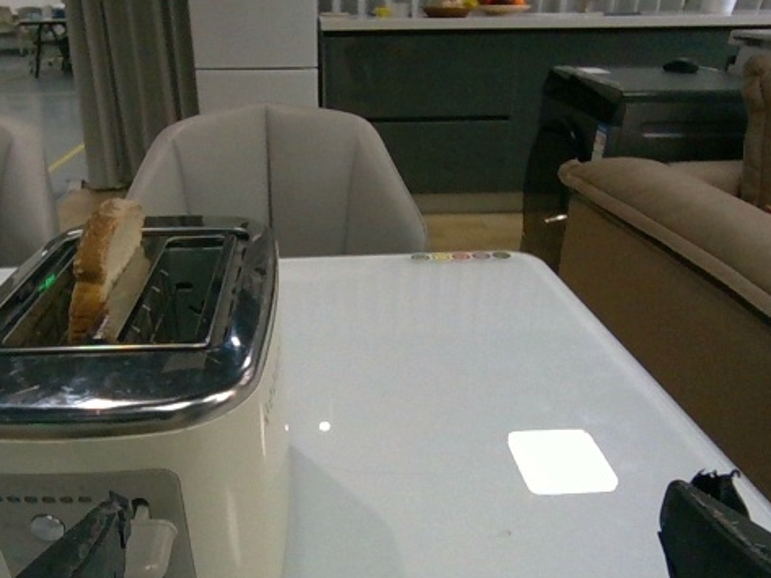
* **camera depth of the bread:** 0.335 m.
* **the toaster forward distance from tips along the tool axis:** 0.134 m.
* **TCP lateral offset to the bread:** 0.114 m left.
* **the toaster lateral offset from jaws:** 0.070 m left.
